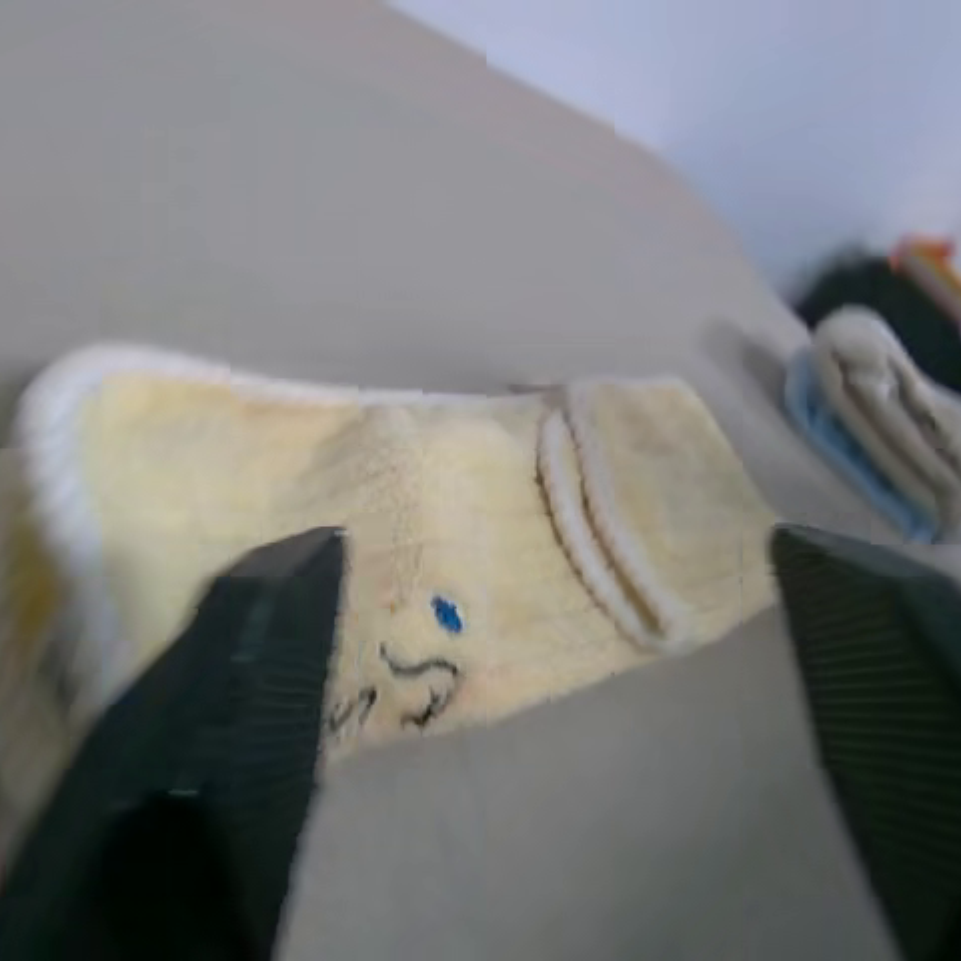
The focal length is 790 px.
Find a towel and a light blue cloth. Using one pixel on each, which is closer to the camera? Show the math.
Towel: at (163, 461), depth ≈ 17.3 cm
Light blue cloth: at (809, 409), depth ≈ 55.5 cm
Compare the depths: 17.3 < 55.5
Answer: towel
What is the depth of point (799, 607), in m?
0.098
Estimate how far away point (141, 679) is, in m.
0.068
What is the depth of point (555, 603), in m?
0.243
